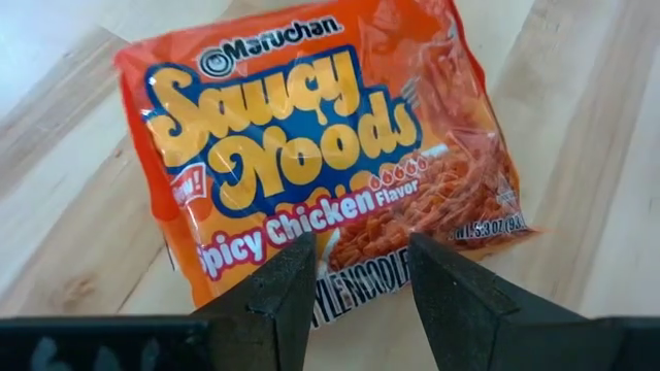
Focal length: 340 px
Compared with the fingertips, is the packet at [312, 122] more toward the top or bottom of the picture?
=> top
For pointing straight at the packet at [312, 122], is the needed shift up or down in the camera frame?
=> up
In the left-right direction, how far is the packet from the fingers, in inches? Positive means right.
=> -0.7
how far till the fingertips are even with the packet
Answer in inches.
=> 0.4
